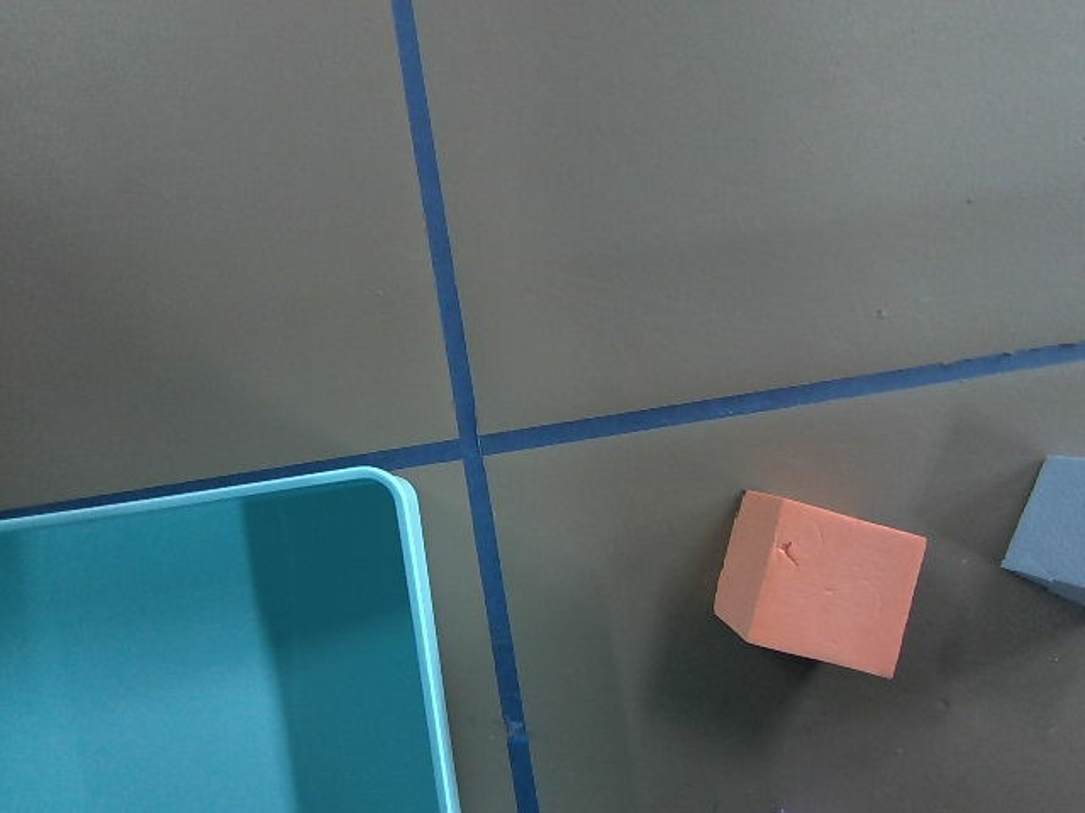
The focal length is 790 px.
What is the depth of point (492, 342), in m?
0.375
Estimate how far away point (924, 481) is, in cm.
38.4
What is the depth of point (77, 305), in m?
0.365
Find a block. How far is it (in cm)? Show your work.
Location: (816, 580)
Edge pixels: (726, 560), (910, 606)
Span in the image = sqrt((910 - 726)^2 + (606 - 560)^2) = 190 px
True span ≈ 7.9 cm
Distance from the camera = focal length * true span / span in the image = 790 * 7.9 / 190 = 32.8 cm
